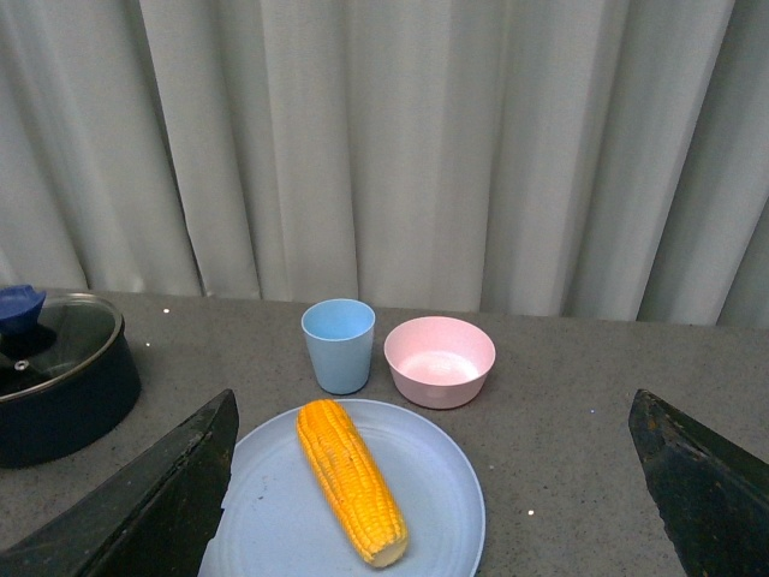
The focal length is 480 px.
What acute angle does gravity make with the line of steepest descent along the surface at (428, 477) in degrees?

78

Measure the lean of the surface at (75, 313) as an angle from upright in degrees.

49

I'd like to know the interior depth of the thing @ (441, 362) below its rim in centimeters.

4.1

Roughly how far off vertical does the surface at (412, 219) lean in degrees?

1

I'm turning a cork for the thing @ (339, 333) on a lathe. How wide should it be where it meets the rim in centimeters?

7.0

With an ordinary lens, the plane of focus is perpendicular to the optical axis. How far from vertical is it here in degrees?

30

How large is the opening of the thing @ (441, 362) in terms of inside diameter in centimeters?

11.1

